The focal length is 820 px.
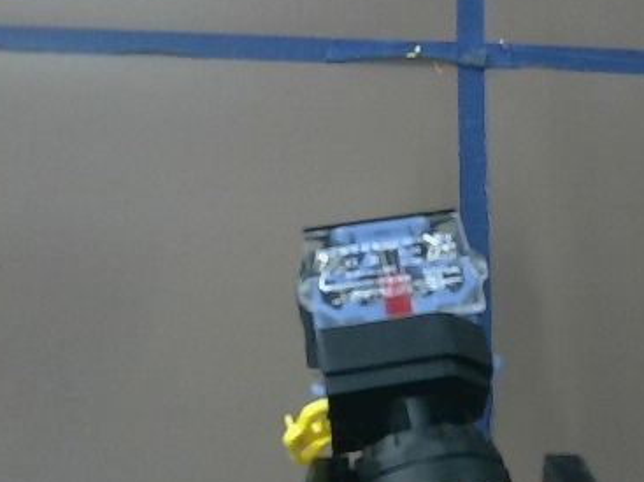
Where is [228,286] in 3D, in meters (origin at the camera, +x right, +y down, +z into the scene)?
(-0.029, 0.015, 0.262)

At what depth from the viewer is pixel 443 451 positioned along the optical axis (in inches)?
5.21

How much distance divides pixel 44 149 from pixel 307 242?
0.144m

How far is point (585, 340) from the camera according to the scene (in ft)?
0.845

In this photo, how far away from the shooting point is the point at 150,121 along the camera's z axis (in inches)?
10.96

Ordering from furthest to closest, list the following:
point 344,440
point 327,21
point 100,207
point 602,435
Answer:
point 327,21 → point 100,207 → point 602,435 → point 344,440

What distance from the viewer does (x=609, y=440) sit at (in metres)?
0.248

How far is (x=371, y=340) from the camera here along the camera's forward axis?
0.476 feet

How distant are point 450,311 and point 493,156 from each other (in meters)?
0.138

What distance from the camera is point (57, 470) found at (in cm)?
24.3

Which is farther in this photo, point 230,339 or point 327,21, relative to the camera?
point 327,21

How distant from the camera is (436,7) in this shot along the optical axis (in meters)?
0.293

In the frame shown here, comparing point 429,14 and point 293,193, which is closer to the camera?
point 293,193

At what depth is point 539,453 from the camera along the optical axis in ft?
0.809

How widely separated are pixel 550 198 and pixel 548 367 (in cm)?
5.7

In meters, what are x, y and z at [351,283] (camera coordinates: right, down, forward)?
(0.006, 0.008, 0.155)

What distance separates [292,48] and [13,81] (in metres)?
0.092

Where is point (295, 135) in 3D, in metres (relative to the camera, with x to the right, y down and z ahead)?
(-0.008, -0.035, 0.278)

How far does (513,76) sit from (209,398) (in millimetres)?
150

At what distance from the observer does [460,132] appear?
27.9 cm

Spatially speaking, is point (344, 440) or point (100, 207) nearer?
point (344, 440)

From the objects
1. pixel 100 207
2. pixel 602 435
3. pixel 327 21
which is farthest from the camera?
pixel 327 21
